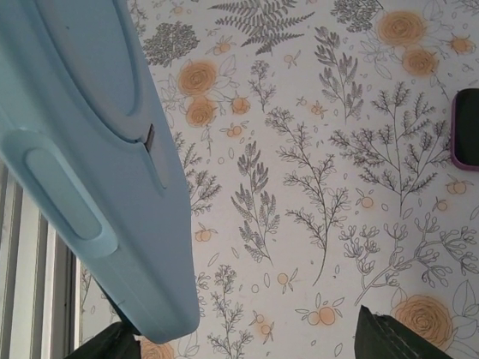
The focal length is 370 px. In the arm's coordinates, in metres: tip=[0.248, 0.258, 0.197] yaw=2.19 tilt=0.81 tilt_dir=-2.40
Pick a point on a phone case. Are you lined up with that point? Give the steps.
Phone case: pixel (40, 59)
Spot straight below the gripper: (291, 345)
Gap right in the picture ≈ -0.022 m
Gap up in the picture ≈ 0.038 m
Picture right, in the arm's axes = (cos(yaw), sin(yaw)) = (cos(2.19), sin(2.19)) = (-0.580, 0.814)
Picture up, in the arm's axes = (-sin(yaw), cos(yaw)) = (-0.814, -0.580)
Move = gap right · picture right + gap up · picture up = -0.022 · (-0.580, 0.814) + 0.038 · (-0.814, -0.580) = (-0.018, -0.040) m
Target = tip + move = (0.248, 0.258) + (-0.018, -0.040) = (0.230, 0.218) m
Length of the move = √((-0.018)² + (-0.040)²) = 0.044 m
Lined up (within 0.02 m)? 0.044 ≥ 0.02, so no
